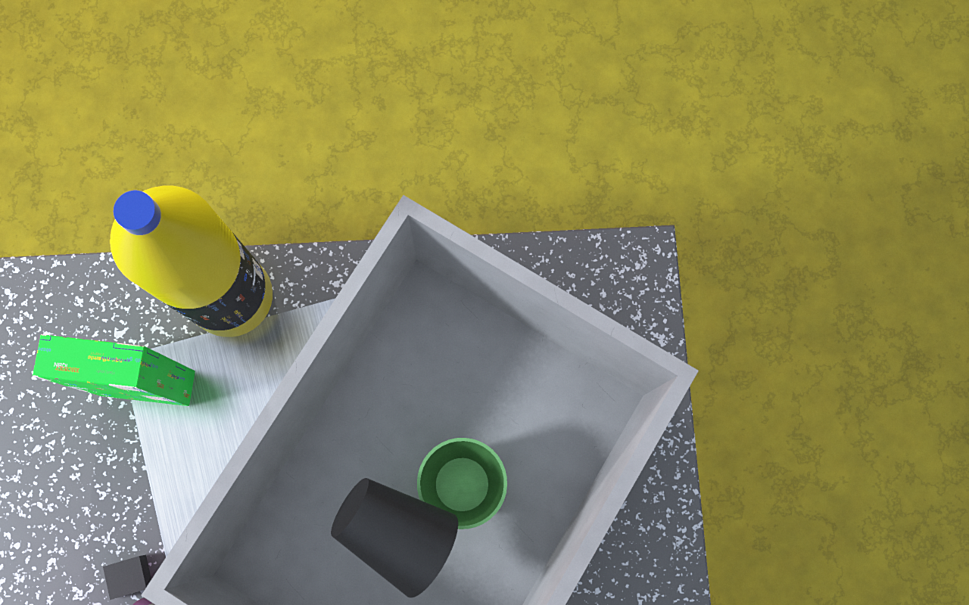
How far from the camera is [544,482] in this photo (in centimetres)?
100.6

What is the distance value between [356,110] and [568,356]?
1.033 meters

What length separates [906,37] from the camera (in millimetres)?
1969

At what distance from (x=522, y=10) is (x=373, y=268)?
1227 millimetres

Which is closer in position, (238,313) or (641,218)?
(238,313)

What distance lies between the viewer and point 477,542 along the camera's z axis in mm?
993

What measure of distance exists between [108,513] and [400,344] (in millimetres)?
333

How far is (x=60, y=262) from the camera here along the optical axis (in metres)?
1.042

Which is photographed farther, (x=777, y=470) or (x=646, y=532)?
(x=777, y=470)

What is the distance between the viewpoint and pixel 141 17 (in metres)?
1.941

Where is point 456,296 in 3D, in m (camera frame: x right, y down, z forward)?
(-0.030, -0.007, 1.041)

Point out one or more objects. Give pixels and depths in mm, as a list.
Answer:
- box (113, 370): 854 mm
- block (127, 576): 962 mm

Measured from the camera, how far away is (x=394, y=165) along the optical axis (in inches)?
74.56

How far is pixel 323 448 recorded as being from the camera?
1008 millimetres

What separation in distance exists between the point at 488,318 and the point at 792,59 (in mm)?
1199

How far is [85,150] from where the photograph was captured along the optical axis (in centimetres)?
188.6

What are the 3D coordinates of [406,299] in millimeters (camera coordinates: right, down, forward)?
(-80, -4, 1040)

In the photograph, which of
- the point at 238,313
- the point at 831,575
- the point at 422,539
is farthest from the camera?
the point at 831,575
